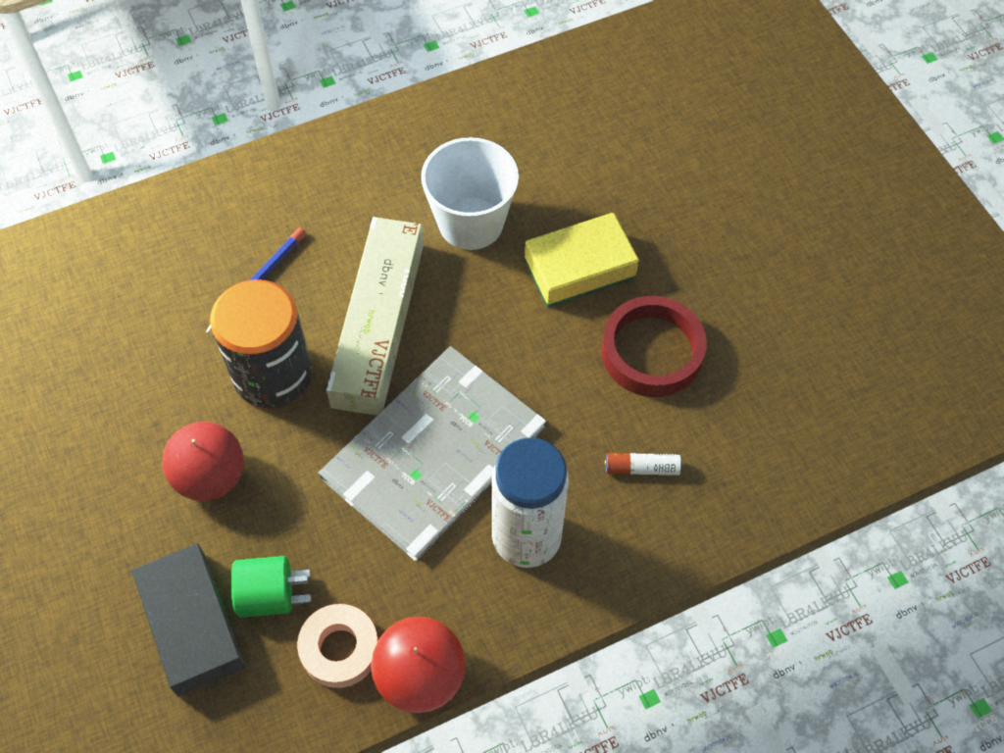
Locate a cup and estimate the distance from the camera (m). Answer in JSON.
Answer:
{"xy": [470, 189], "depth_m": 1.250}

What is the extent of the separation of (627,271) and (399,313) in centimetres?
22.3

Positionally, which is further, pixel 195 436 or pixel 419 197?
pixel 419 197

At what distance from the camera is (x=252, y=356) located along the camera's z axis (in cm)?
105.8

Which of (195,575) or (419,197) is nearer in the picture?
(195,575)

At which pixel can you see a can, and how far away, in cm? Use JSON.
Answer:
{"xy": [262, 343], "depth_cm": 105.4}

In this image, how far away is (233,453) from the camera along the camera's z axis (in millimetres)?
1073

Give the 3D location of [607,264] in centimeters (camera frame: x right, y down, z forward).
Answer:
(10.0, -10.7, 118.5)

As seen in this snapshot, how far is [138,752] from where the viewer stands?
1001 millimetres

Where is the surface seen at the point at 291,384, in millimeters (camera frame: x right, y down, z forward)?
(-189, 7, 1122)

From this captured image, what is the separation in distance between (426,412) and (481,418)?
0.168 ft

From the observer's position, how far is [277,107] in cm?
242.3

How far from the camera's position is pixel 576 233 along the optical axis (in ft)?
3.943

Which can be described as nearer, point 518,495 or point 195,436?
point 518,495

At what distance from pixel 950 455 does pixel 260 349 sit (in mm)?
621

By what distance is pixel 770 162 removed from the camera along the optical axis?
128.6 centimetres

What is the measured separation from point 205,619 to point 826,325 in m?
0.629

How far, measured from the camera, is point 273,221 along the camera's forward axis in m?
1.248

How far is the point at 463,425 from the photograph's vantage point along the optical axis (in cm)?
112.7
